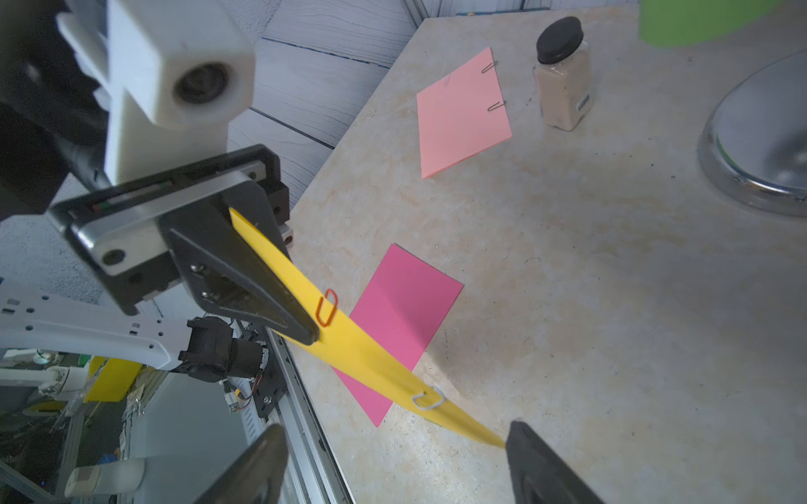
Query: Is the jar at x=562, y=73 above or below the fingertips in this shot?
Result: above
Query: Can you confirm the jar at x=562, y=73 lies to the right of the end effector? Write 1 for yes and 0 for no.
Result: 1
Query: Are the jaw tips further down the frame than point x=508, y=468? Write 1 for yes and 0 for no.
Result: 0
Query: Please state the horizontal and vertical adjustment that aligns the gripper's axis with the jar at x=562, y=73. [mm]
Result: right 168 millimeters and up 125 millimeters
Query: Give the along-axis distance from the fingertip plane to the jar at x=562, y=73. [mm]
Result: 287 millimeters
